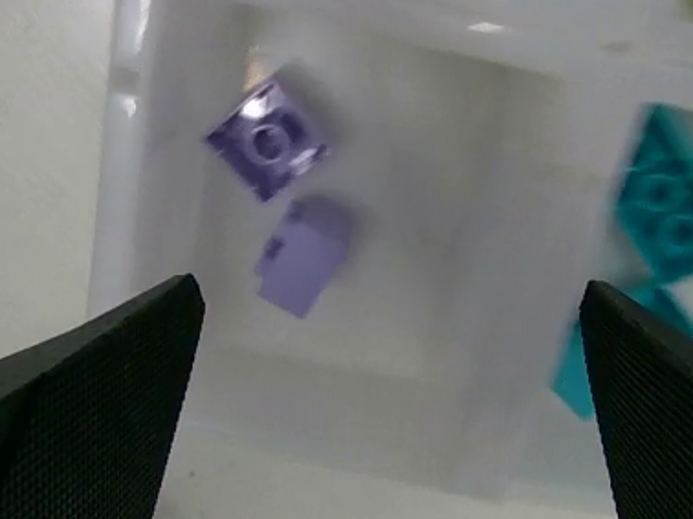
Increasing the gripper's distance from the teal bricks requires a lateral move to the left.
On the horizontal axis of the image, the gripper is positioned relative to the tray seen at (439, 6) on the left.
In image terms, the vertical direction the teal bricks must move to reach the tray seen at (439, 6) is up.
